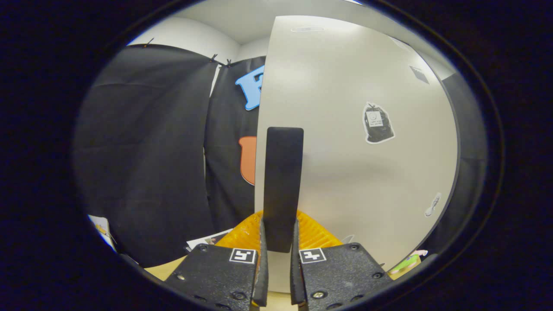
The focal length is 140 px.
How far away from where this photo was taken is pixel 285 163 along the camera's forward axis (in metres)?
0.109

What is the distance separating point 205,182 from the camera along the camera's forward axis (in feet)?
2.848

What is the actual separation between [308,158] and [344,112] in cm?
6.9

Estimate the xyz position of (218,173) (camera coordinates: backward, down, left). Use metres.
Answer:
(-0.829, 0.114, 0.377)

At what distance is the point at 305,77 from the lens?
13.6 cm

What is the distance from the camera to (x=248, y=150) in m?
0.775

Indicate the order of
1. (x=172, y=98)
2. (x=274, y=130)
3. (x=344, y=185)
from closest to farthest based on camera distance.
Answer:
(x=274, y=130) → (x=344, y=185) → (x=172, y=98)

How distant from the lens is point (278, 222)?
11.5cm

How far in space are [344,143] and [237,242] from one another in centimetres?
13.8

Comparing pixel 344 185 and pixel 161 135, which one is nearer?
pixel 344 185

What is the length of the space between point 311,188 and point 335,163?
3.8 cm

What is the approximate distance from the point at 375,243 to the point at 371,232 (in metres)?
0.029

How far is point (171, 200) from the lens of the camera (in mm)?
621

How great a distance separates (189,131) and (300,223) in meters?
0.882

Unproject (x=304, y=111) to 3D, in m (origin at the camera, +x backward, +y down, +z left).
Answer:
(-0.139, -0.057, -0.030)

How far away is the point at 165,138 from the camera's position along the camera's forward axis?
642 mm

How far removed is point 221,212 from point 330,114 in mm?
970

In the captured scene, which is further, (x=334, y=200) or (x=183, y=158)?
(x=183, y=158)

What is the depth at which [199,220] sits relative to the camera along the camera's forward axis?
763 mm

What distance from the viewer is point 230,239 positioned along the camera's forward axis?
0.261 feet

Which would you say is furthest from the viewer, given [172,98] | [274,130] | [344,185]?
[172,98]

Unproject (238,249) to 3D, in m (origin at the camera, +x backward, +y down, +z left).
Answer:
(-0.062, 0.061, 0.023)

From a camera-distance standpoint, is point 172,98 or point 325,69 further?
point 172,98
